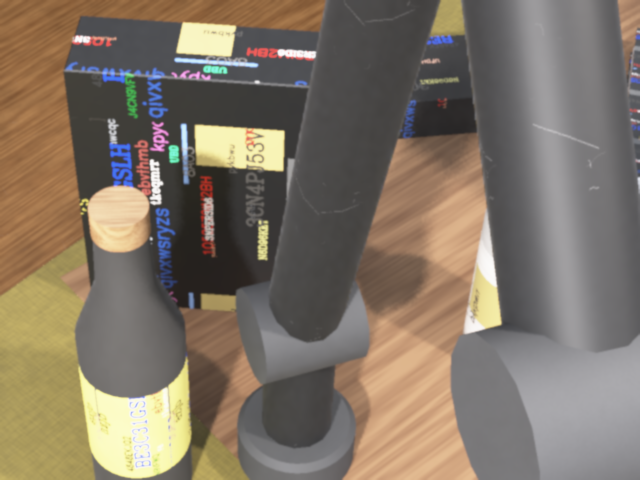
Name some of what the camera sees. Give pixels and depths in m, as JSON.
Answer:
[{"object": "box", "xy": [191, 141], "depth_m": 0.794}]

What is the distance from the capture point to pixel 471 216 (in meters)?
0.981

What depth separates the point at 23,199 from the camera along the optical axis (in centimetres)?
203.7

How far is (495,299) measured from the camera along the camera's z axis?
2.706 feet

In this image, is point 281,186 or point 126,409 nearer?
point 126,409

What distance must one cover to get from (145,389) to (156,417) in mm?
28

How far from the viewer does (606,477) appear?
13.94 inches

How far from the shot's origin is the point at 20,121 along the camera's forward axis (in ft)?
7.106

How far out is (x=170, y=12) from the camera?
239.6cm

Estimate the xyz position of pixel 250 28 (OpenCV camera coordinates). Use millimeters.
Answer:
(-43, -129, 796)

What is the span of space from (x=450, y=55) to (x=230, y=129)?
1.066 ft

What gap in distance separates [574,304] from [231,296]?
55.6 centimetres

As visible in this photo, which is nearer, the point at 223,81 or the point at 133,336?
the point at 133,336

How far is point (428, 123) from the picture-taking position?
1032 millimetres

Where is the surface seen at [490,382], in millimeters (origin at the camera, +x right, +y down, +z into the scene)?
(47, 40, 362)

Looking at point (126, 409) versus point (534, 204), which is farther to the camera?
point (126, 409)

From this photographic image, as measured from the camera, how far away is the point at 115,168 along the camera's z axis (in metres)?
0.814

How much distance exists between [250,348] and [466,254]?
10.55 inches
